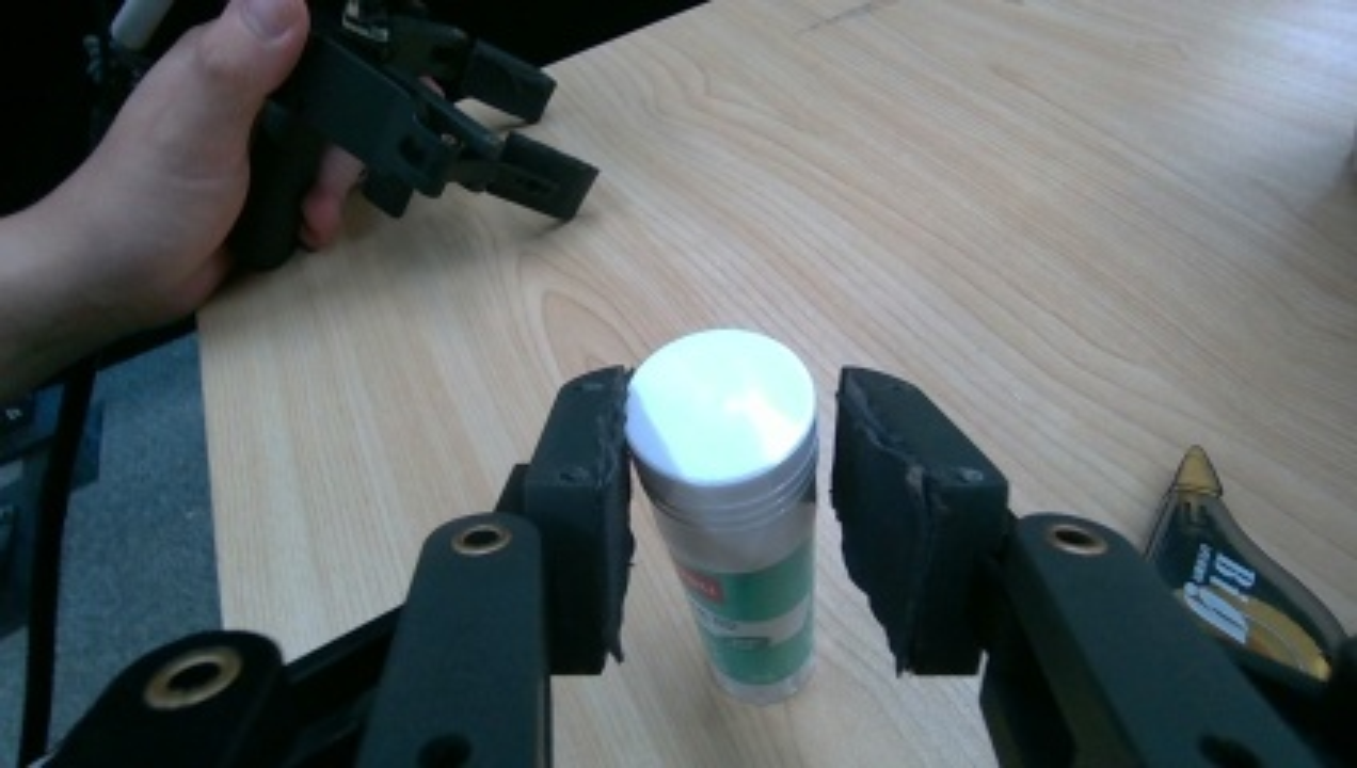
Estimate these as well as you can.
Q1. Estimate the distance from the camera to the bottle cap seen at x=721, y=404. (Unit: millimeters) Answer in a sentence.
A1. That's 90mm.

Q2. Edge to edge, how wide is the bottle cap seen at x=721, y=404 in millimeters? Tell me briefly.
A2. Approximately 23mm.

